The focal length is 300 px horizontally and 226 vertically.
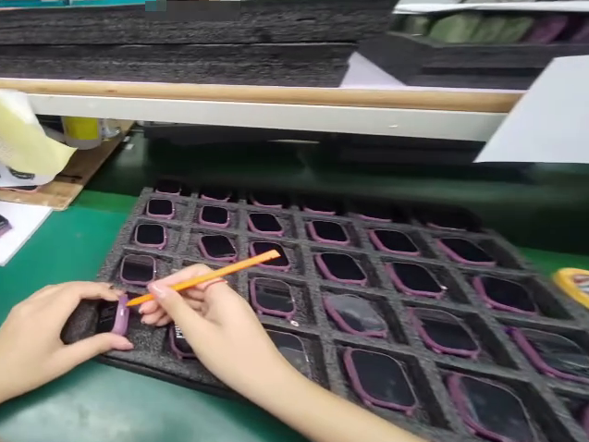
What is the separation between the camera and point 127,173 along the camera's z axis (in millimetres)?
626

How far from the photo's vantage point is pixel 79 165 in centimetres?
45.4

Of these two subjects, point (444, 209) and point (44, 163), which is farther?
point (444, 209)

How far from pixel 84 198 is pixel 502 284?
50.2 cm

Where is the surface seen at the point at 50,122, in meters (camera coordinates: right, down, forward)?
(-0.411, -0.253, 0.427)

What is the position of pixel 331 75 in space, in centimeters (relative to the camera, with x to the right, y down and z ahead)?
(3.1, -16.3, 29.8)

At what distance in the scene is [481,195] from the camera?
83.2 centimetres

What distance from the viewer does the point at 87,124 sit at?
18.40 inches

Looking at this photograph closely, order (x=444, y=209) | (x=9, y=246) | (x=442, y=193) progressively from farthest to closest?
(x=442, y=193) > (x=444, y=209) > (x=9, y=246)

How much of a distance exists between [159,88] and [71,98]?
98 mm

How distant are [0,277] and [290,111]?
404mm

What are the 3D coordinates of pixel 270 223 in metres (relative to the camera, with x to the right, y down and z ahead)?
(-0.026, 0.006, 0.447)

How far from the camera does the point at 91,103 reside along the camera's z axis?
254mm

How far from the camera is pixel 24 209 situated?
1.082 feet

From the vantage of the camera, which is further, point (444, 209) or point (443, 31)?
point (444, 209)

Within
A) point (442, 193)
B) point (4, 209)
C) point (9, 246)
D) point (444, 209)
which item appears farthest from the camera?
point (442, 193)

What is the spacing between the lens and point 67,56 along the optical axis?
0.217 meters

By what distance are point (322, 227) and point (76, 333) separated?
0.344 m

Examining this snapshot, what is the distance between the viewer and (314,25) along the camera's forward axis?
0.261 m

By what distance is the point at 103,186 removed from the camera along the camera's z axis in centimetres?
59.8

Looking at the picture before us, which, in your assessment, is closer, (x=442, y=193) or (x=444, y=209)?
(x=444, y=209)

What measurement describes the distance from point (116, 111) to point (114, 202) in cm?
22.0

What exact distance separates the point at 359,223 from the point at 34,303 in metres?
0.416
